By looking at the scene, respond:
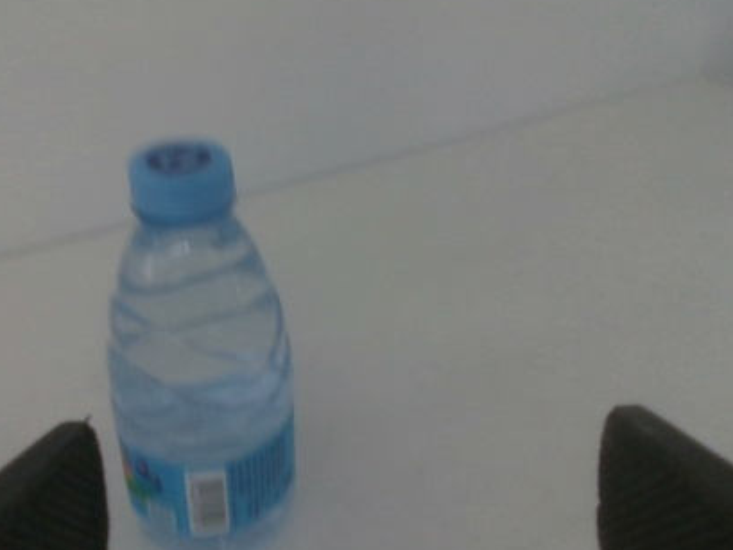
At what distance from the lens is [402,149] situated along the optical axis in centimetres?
62.4

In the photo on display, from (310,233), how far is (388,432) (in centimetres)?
18.2

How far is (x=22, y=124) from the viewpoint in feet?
1.49

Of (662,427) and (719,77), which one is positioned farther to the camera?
(719,77)

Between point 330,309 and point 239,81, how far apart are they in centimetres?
16.6

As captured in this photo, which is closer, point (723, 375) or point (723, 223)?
point (723, 375)

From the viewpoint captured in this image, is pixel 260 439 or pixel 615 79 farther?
pixel 615 79

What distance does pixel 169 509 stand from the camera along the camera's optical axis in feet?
0.94

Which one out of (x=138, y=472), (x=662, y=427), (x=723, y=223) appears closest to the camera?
(x=662, y=427)

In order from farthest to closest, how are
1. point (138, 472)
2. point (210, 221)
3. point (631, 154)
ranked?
1. point (631, 154)
2. point (138, 472)
3. point (210, 221)

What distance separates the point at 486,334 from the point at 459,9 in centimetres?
25.9

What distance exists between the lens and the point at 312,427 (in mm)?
383

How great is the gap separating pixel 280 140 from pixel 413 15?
12.7 cm

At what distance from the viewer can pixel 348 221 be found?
21.39 inches

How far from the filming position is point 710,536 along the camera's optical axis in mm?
91

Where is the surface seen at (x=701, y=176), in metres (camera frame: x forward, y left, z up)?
(0.617, -0.247, 0.073)

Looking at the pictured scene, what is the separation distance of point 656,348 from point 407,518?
0.18 metres

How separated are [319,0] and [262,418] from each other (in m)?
0.33

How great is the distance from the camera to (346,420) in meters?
0.39

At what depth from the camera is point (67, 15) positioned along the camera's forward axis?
43.9 centimetres

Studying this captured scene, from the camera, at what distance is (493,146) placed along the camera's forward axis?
2.128ft

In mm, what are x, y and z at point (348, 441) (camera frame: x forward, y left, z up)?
(377, 8, -77)

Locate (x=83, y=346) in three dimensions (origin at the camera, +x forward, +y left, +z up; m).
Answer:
(0.424, 0.150, -0.038)
